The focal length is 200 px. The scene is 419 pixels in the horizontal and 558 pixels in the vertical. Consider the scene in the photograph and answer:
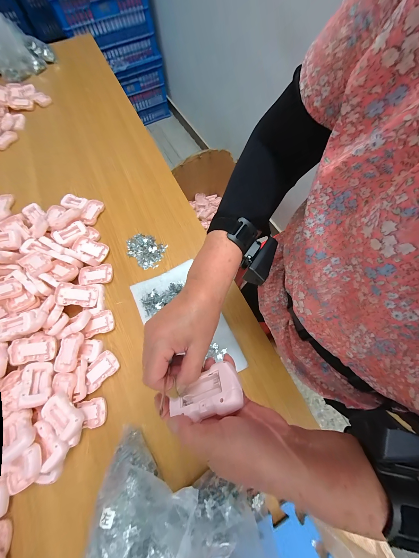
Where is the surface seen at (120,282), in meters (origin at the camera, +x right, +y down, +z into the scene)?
(-0.254, 0.011, 0.579)

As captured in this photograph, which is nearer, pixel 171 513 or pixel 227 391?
pixel 227 391

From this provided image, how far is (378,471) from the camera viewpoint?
172 mm

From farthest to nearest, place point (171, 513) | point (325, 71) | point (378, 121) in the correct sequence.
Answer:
point (171, 513)
point (325, 71)
point (378, 121)

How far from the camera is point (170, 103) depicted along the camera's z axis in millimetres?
1881

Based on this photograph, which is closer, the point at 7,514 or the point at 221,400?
the point at 221,400

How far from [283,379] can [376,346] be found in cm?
29.4

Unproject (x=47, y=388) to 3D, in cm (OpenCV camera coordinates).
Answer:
(-34.3, 23.2, 43.2)

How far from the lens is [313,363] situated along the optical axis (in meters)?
0.303

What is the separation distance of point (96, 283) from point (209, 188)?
44.59 inches

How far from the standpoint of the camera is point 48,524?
0.391 metres

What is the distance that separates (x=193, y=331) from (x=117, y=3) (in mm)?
2043

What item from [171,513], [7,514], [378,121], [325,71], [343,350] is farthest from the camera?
[7,514]

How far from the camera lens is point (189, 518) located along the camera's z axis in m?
0.296

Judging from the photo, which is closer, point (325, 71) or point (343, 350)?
point (325, 71)

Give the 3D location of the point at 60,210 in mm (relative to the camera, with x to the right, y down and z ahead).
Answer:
(-487, -224, 665)

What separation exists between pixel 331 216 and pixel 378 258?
0.051 m

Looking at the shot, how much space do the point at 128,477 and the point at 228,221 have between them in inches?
18.92

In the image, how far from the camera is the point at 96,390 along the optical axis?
0.462 metres

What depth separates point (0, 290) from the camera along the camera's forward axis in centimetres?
50.2

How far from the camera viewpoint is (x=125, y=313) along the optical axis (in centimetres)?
54.0

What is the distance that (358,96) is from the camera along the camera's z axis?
142mm

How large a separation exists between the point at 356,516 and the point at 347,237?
0.733 ft
